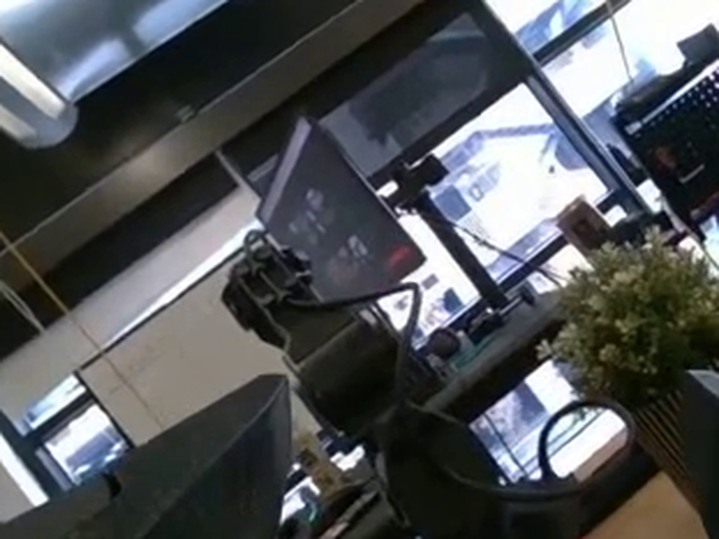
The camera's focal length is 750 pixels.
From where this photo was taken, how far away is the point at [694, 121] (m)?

2.285 m

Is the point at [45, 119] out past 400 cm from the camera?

No

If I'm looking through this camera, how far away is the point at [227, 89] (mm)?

3592 mm

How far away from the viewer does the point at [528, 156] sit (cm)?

360.8 cm

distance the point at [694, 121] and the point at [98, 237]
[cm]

260.1 cm

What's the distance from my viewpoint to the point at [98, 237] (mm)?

3549 mm

